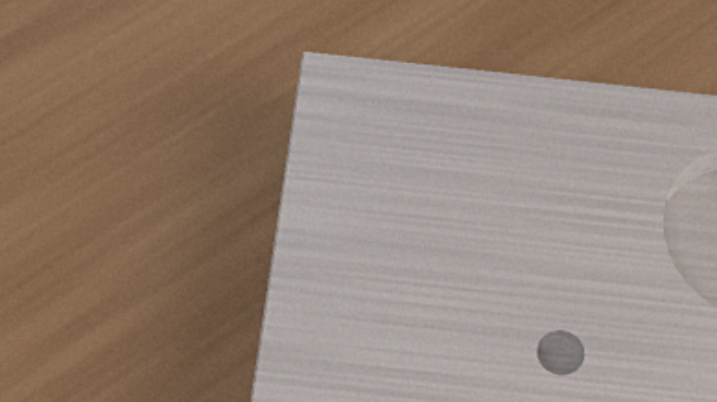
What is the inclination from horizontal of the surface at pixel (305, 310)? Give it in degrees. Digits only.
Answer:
0
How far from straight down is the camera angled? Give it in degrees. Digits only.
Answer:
27
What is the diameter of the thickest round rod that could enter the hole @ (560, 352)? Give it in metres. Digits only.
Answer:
0.01
